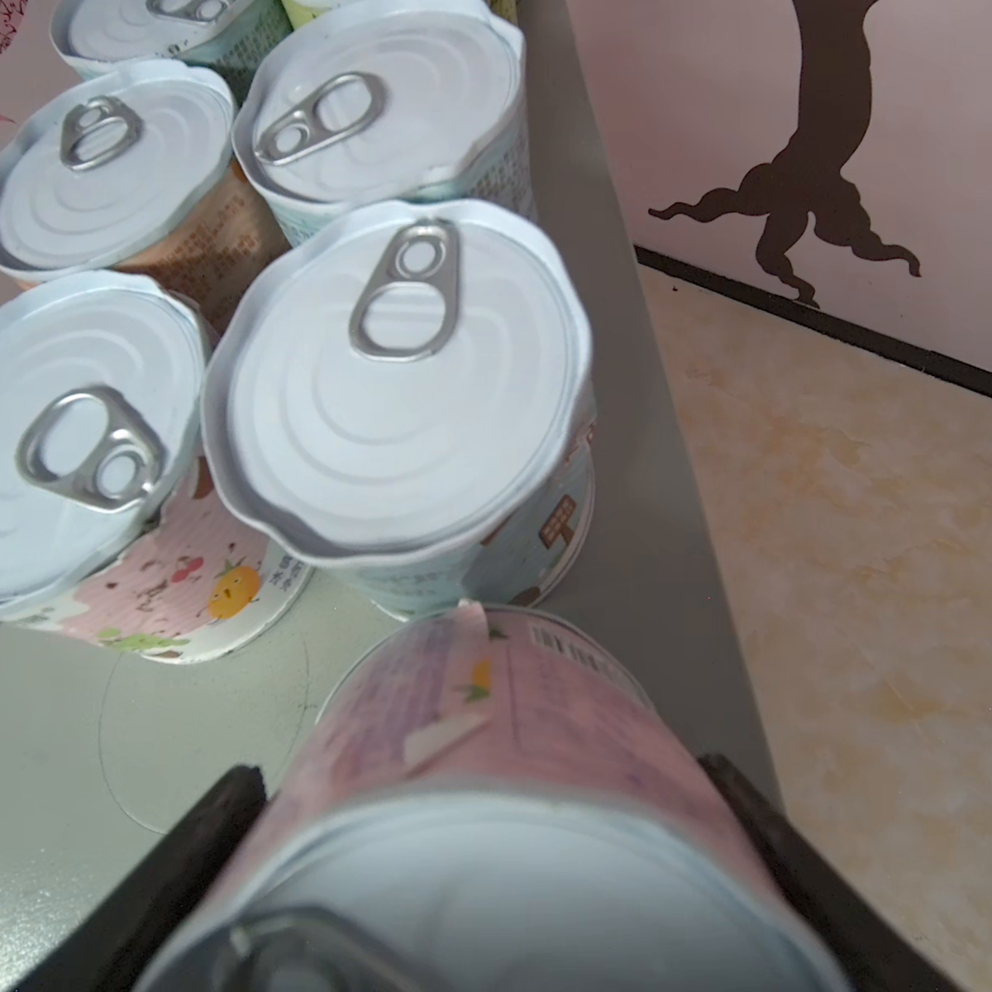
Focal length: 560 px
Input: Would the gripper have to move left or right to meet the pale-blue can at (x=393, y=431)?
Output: left
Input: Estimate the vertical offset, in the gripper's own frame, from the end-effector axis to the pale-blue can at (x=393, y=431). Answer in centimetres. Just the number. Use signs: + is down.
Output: -4.9
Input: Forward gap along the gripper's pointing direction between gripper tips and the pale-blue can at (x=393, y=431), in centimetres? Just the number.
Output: 3.0
